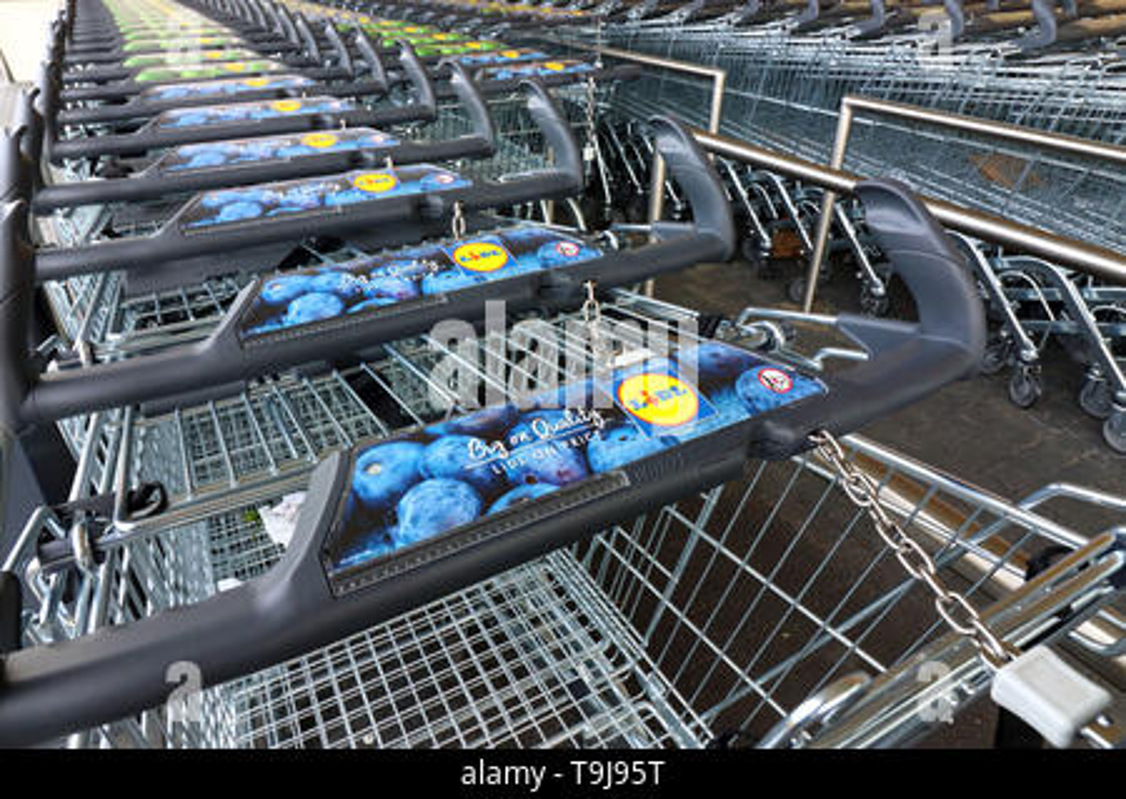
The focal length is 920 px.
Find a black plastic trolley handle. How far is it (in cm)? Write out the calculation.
Pixel: (336, 216)
Edge pixels: (36, 276), (581, 161)
Span in the image = sqrt((581 - 36)**2 + (276 - 161)**2) = 557 px
True span ~ 50.2 cm
Distance from the camera = focal length * true span / span in the image = 920 * 50.2 / 557 = 82.9 cm
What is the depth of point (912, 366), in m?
0.62
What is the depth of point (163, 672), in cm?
44.1
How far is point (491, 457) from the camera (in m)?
0.54
